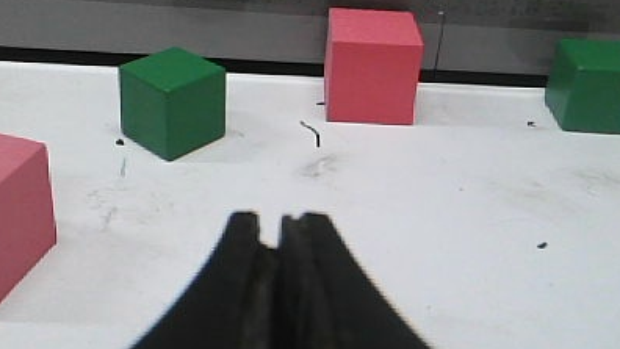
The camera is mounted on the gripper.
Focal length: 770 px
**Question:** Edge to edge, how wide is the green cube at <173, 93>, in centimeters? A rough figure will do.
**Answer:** Best guess: 6 cm.

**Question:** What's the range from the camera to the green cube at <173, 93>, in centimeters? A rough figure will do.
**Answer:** Its depth is about 45 cm.

